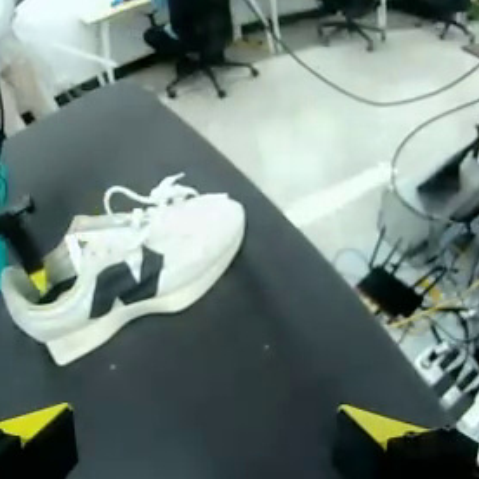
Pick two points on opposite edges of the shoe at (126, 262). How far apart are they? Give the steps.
True size ≈ 13.0 cm
Opposite edges: (92, 218), (165, 313)
Size in the image = √((165 − 92)² + (313 − 218)²) = 120 px
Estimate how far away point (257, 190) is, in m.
0.50
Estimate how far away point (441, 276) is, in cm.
99.9
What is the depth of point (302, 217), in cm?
150.1
